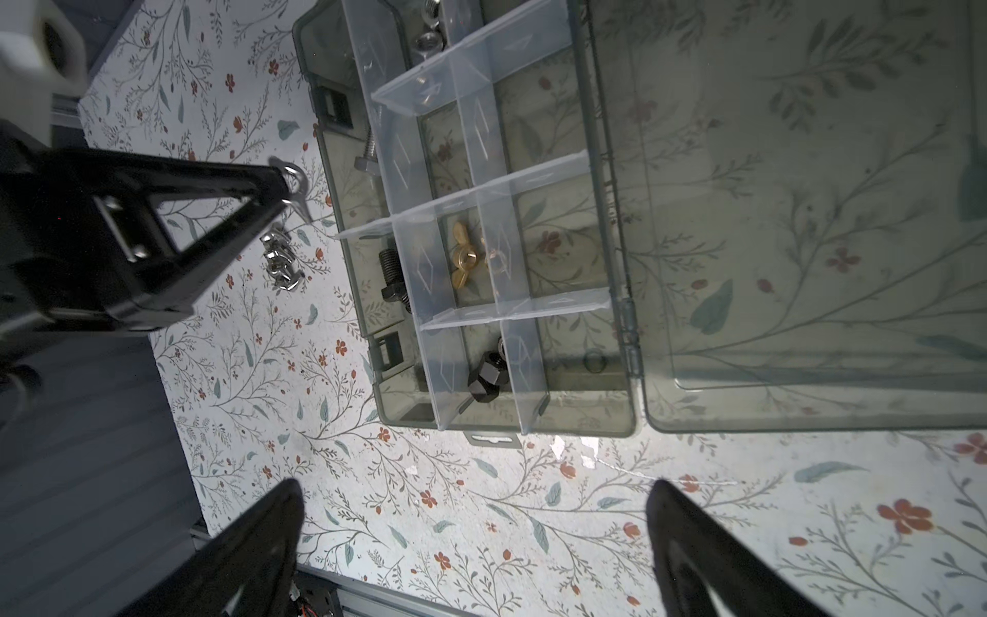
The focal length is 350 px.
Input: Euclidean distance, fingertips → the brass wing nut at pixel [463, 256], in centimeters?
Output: Close to 18.7 cm.
